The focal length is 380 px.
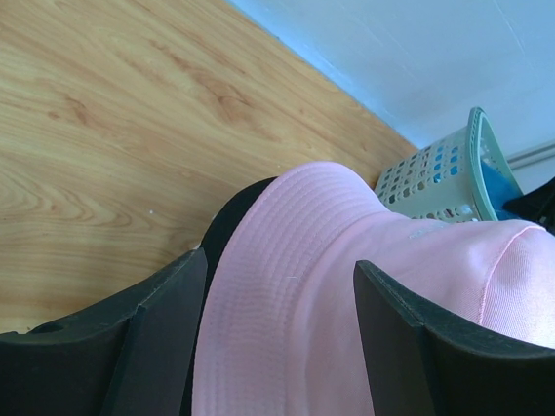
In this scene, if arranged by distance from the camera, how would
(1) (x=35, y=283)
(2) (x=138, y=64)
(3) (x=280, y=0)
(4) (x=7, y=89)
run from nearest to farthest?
(1) (x=35, y=283) < (4) (x=7, y=89) < (2) (x=138, y=64) < (3) (x=280, y=0)

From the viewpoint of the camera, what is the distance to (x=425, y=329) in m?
0.079

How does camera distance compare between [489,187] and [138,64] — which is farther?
[489,187]

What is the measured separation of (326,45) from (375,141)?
0.182 m

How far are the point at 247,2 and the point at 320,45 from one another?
0.129 meters

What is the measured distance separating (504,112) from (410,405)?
80.7 centimetres

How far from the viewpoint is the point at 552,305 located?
5.73 inches

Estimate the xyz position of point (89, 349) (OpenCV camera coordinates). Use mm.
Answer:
(-30, 23, 60)

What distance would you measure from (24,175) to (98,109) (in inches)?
3.33

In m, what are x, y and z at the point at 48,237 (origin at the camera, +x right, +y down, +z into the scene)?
(-0.158, 0.020, 0.261)

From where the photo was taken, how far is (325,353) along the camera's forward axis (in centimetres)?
17.4

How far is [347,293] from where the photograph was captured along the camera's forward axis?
0.181 metres

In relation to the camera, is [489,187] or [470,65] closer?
[489,187]

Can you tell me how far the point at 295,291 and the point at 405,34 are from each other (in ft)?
1.675

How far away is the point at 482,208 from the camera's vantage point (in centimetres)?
43.0

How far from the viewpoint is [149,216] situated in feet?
1.051

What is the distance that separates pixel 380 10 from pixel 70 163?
17.96 inches

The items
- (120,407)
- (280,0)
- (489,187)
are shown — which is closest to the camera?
(120,407)

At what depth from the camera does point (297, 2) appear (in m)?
0.519

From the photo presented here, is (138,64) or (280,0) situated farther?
(280,0)

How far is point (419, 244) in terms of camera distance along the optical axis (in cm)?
18.1

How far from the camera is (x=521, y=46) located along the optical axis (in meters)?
0.588

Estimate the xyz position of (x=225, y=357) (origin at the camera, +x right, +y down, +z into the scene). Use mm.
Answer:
(-28, 81, 206)
